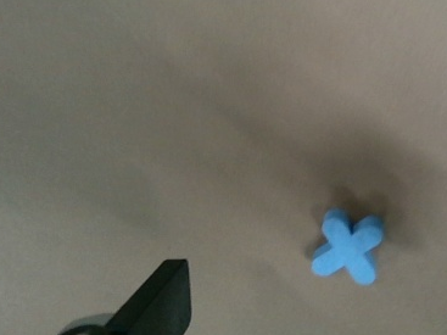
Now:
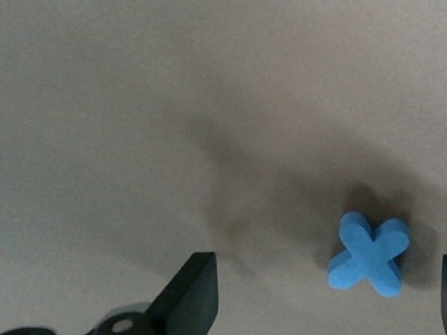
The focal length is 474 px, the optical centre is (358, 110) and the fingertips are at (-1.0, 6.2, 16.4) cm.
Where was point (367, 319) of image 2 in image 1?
[345, 305]
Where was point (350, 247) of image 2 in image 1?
[331, 239]
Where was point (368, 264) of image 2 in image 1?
[347, 255]
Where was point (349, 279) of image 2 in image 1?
[330, 267]
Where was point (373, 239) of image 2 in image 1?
[351, 233]
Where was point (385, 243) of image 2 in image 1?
[361, 237]
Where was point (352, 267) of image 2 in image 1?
[333, 256]
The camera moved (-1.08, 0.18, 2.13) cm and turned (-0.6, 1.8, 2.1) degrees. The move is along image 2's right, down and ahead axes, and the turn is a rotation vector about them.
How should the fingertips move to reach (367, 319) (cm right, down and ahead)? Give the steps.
Match in image 1: (345, 305)
Lens distortion: small
With the camera's turn undone = (345, 305) rotated by (0.6, -1.8, -2.1) degrees = (337, 300)
Parallax in x = 337 - 367 = -30 px
Pixels from centre = 337 - 358 = -21 px
Depth = (focal length × move right - pixels from centre × move ahead) / parallax = (474 × (-1.08) - (-21) × 2.13) / (-30) = (-511.92 - (-44.73)) / (-30) = -467.19 / (-30) = 15.6 cm
Right of the camera = (x - centre x) × depth / focal length = (367 - 358) × 15.6 / 474 = 0.3 cm
Down from the camera = (y - centre y) × depth / focal length = (319 - 110) × 15.6 / 474 = 6.9 cm
From the fingertips = (right, down, depth) - fingertips = (0.3, 6.9, 15.6) - (-1.0, 6.2, 16.4) = (1.3, 0.7, -0.8) cm
Would the fingertips close on that exact spot? yes
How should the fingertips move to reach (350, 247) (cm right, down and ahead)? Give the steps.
Match in image 1: (331, 239)
Lens distortion: small
With the camera's turn undone = (331, 239) rotated by (0.6, -1.8, -2.1) degrees = (321, 235)
Parallax in x = 321 - 350 = -29 px
Pixels from centre = 321 - 358 = -37 px
Depth = (focal length × move right - pixels from centre × move ahead) / parallax = (474 × (-1.08) - (-37) × 2.13) / (-29) = (-511.92 - (-78.81)) / (-29) = -433.11 / (-29) = 14.9 cm
Right of the camera = (x - centre x) × depth / focal length = (350 - 358) × 14.9 / 474 = -0.3 cm
Down from the camera = (y - centre y) × depth / focal length = (247 - 110) × 14.9 / 474 = 4.3 cm
From the fingertips = (right, down, depth) - fingertips = (-0.3, 4.3, 14.9) - (-1.0, 6.2, 16.4) = (0.7, -1.9, -1.5) cm
Would the fingertips close on that exact spot? no
